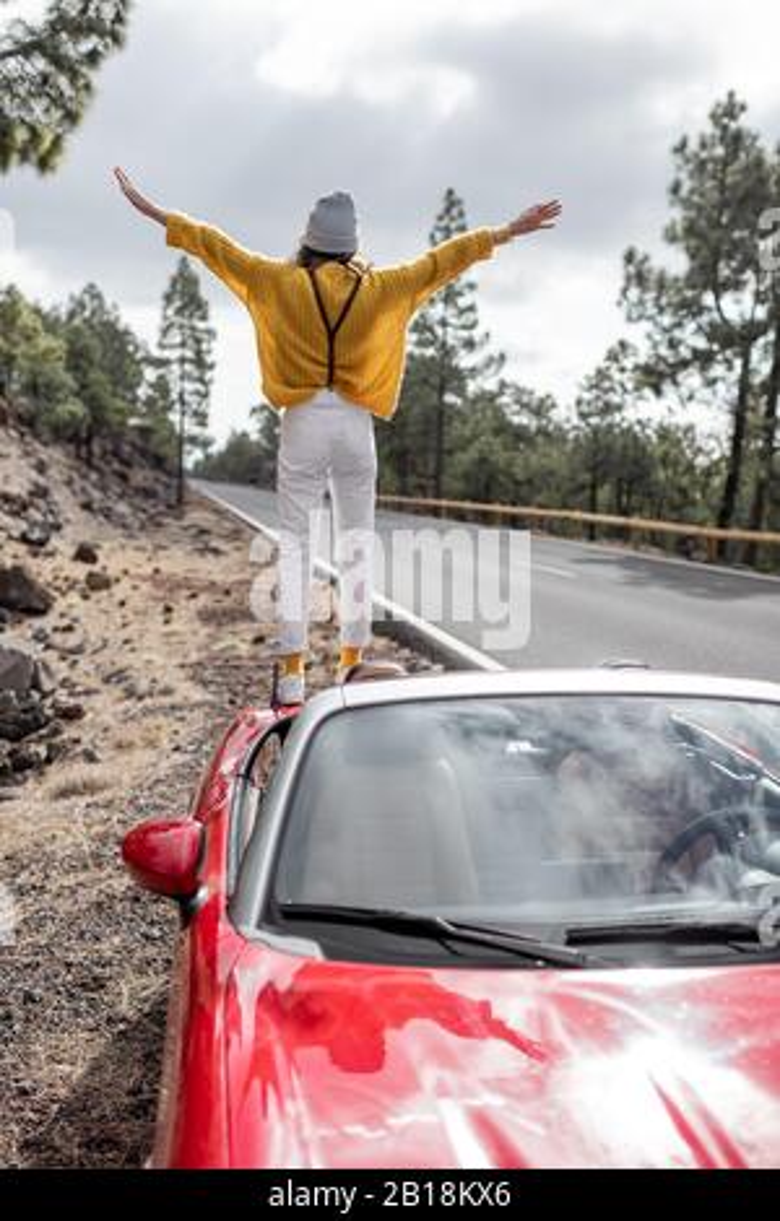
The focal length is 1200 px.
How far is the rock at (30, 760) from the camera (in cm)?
771.5
